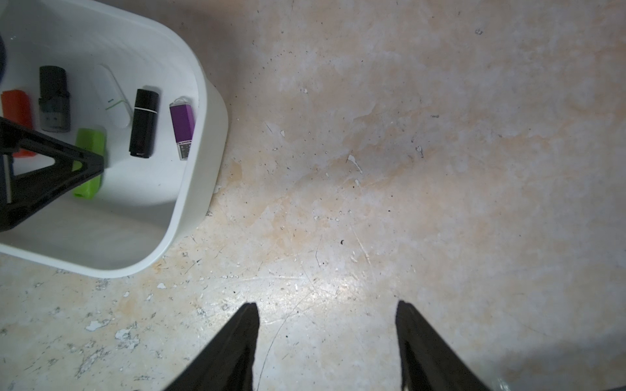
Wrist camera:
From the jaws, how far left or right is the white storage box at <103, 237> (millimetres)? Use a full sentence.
The off-center distance of the white storage box at <103, 237> from the gripper centerline is 175mm left.
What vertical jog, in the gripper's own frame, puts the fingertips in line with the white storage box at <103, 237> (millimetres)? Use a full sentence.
The TCP, moving up or down in the gripper frame to center on the white storage box at <103, 237>, needs to go 22mm down.
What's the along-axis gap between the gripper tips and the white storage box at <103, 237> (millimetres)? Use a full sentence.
The remaining forward travel before the fingers are even with the white storage box at <103, 237> is 80mm.
